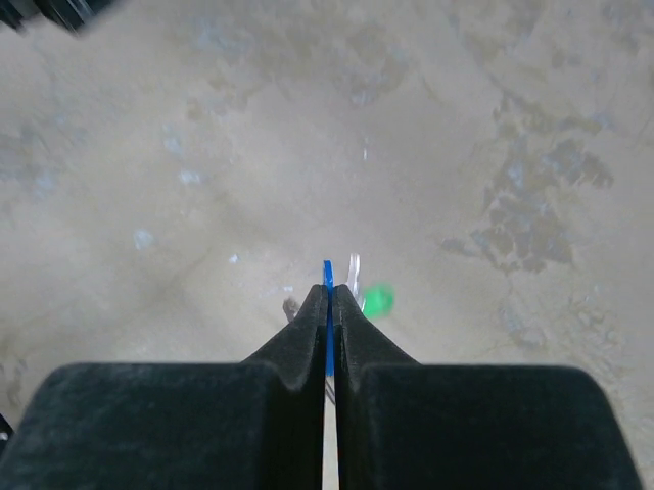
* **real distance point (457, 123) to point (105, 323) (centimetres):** 36.5
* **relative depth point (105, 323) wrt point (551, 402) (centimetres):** 31.3
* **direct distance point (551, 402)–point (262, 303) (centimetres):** 32.7
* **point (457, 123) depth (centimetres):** 37.7
